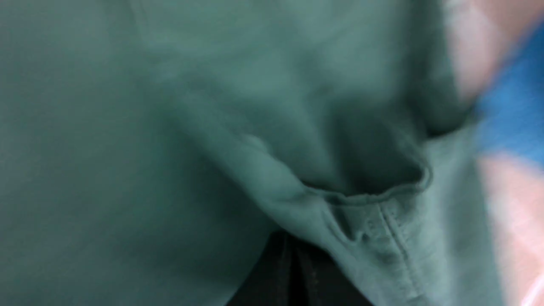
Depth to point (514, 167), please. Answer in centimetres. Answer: 13.8 cm.
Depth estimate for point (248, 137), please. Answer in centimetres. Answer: 12.2 cm.
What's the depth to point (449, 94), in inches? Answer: 5.4 in.
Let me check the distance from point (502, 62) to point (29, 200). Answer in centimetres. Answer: 16.0 cm.
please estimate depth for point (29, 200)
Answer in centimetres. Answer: 10.3 cm.
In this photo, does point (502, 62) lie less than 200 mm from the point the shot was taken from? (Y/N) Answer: Y.
